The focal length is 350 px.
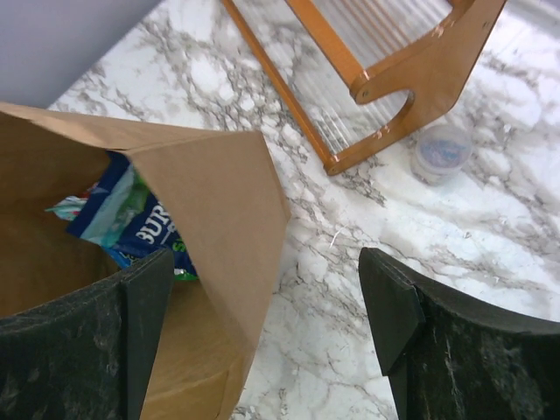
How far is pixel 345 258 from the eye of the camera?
1.423ft

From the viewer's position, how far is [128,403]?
102mm

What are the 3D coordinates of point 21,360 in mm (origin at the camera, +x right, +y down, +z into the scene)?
(-46, 26, 60)

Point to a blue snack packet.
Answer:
[122,219]

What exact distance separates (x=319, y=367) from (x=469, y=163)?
314 mm

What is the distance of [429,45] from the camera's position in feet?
0.958

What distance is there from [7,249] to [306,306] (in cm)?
31.8

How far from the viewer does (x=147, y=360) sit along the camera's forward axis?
0.117 meters

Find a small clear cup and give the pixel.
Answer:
[442, 151]

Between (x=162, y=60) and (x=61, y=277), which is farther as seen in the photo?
(x=162, y=60)

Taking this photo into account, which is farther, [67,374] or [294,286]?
[294,286]

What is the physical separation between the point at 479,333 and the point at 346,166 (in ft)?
1.299

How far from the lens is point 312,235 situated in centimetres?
45.1

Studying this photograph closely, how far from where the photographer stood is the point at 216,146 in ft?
0.793

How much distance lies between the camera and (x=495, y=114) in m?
0.442

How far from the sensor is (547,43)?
453 millimetres

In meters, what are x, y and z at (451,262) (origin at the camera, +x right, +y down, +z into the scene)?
(0.202, 0.061, 0.407)

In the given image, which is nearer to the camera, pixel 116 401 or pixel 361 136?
pixel 116 401

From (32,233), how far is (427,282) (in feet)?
1.233
